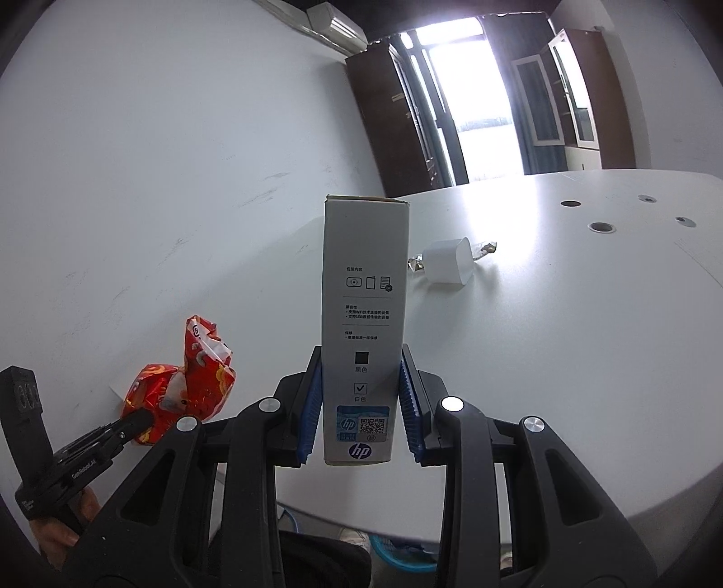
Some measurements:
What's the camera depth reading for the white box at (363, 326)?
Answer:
9.9 cm.
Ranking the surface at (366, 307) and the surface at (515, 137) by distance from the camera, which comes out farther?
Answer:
The surface at (515, 137).
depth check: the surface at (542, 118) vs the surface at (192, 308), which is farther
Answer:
The surface at (542, 118).
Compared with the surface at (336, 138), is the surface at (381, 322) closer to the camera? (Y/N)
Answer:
Y.
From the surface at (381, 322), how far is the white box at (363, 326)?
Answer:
0.6 cm.
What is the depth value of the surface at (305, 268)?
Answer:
68.2 cm.
